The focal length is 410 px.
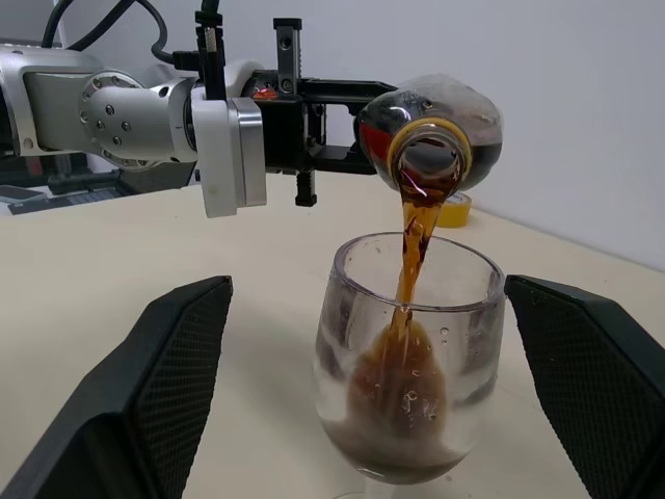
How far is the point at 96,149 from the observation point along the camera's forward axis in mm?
241

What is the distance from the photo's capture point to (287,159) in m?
0.220

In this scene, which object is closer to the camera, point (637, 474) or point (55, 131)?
point (637, 474)

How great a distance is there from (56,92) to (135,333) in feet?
0.729

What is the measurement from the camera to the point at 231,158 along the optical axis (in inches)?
7.15

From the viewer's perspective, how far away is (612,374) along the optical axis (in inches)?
2.57

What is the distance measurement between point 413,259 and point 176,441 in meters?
0.108

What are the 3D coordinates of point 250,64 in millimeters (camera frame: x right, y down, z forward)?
(-41, -100, 220)

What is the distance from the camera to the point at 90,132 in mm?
232

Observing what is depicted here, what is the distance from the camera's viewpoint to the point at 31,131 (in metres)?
0.234

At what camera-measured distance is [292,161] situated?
0.221 meters

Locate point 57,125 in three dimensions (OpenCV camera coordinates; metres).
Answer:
(-0.155, -0.072, 0.235)

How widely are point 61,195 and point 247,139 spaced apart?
1.021 metres

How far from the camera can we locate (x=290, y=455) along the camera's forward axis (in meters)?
0.259

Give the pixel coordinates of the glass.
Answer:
[410,363]

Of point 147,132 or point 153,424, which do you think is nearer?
point 153,424

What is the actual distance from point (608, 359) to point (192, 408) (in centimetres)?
7.2

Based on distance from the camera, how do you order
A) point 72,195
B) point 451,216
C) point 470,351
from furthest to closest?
point 72,195 > point 451,216 > point 470,351
